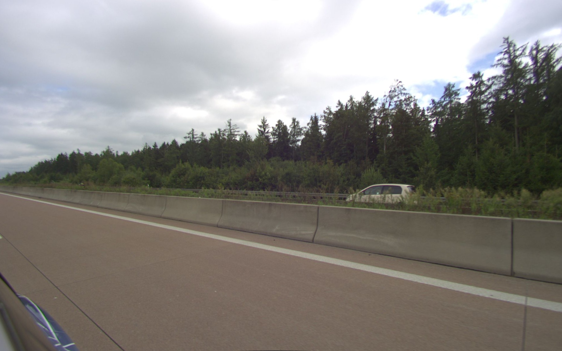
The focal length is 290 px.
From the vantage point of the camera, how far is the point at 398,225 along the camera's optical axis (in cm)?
549

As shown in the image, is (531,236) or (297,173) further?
(297,173)

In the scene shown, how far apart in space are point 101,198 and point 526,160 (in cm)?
4325

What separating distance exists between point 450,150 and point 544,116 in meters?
22.4

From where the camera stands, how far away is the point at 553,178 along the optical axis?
30.7m

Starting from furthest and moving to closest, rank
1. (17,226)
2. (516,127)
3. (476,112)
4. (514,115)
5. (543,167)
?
(514,115) > (476,112) > (516,127) > (543,167) > (17,226)

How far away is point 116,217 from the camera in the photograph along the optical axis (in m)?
11.6

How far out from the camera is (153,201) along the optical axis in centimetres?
1198

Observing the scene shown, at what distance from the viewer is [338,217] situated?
6.36 meters

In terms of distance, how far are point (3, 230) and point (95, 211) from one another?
473cm

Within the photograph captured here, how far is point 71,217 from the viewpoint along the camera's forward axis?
11.9m

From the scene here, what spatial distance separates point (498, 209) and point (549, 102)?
6460 centimetres

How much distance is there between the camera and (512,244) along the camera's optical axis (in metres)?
4.39

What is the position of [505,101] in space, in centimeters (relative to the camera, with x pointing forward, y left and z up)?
(6260, -4897, 1525)

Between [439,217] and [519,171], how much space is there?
38.5 m

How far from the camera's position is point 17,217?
1217 centimetres

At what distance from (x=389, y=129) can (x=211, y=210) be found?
63429 mm

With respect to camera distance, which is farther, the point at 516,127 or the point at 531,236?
the point at 516,127

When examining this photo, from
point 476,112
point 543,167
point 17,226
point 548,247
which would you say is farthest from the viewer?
point 476,112

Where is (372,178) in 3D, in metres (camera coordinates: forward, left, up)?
(49.44, -16.20, -0.74)

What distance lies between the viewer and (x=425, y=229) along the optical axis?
520cm

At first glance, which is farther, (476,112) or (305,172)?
(476,112)

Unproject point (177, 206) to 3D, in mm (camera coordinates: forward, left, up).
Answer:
(10781, 3652, -1151)
